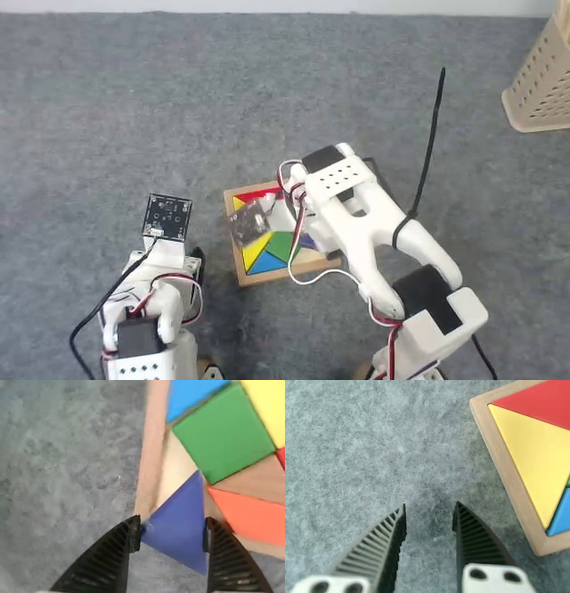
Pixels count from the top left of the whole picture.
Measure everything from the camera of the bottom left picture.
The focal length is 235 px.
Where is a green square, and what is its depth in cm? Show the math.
Pixel: (222, 435)
Edge pixels: (204, 402), (241, 469)
Span in pixels = sqrt((241 - 204)**2 + (469 - 402)**2) = 77 px
Actual span ~ 3.7 cm
Depth = focal length * actual span / span in pixels = 235 * 3.7 / 77 = 11.3 cm
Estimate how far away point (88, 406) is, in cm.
12.1
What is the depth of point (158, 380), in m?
0.106
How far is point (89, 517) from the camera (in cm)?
15.6
